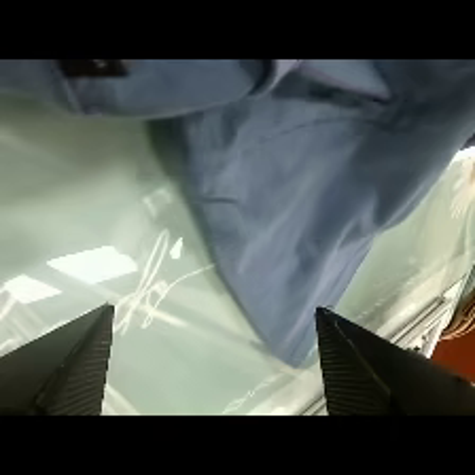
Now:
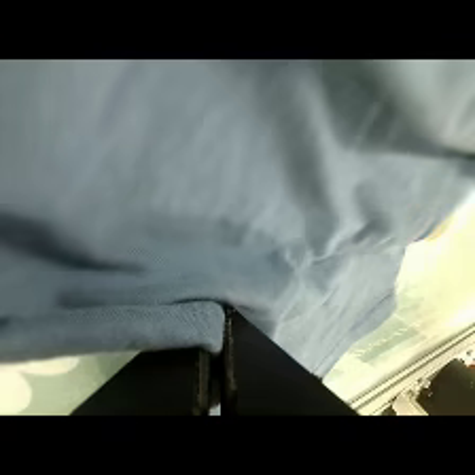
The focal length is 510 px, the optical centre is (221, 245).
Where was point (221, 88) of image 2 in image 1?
out of view
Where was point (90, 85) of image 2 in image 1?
out of view
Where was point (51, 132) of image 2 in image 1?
out of view
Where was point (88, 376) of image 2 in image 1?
out of view
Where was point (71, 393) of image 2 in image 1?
out of view
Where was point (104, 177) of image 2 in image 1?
out of view
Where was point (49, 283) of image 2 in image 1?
out of view
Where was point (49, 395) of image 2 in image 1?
out of view
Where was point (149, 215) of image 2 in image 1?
out of view
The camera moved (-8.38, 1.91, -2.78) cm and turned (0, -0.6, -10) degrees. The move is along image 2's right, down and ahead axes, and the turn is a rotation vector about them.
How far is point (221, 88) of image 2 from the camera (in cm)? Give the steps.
Same point in image 1: out of view, so can't triangulate
Depth by eye: about 15.3 cm
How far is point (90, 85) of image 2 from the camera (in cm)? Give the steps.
Same point in image 1: out of view, so can't triangulate
Depth by eye: about 12.1 cm
